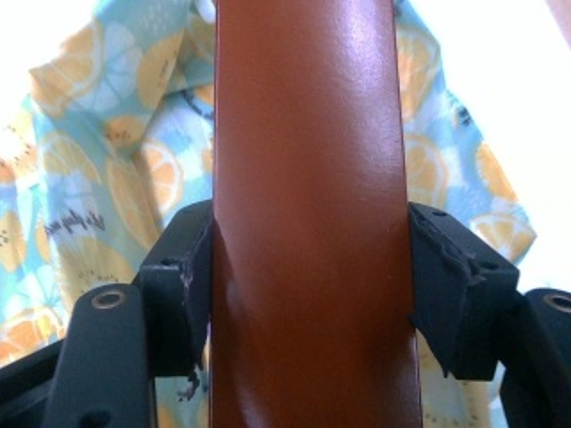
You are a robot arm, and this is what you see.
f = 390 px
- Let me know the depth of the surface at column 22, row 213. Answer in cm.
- About 19.1 cm
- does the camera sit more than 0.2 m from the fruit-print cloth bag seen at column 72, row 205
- No
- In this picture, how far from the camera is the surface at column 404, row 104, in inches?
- About 7.4 in
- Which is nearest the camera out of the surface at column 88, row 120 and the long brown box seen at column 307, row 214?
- The long brown box seen at column 307, row 214
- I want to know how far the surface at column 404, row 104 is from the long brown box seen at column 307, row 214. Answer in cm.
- About 12.6 cm
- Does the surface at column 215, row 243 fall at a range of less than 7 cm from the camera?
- No
